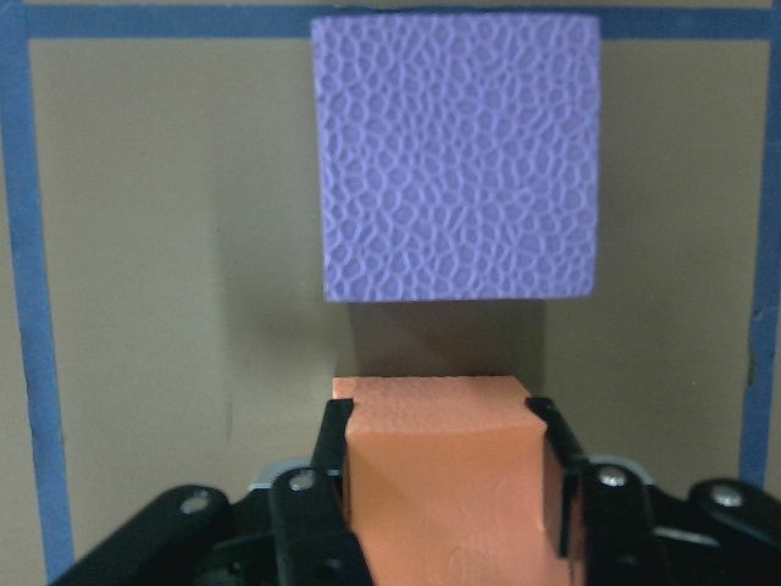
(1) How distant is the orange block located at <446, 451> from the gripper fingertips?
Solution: Measured at the fingertips, my distance to the orange block located at <446, 451> is 2.3 cm.
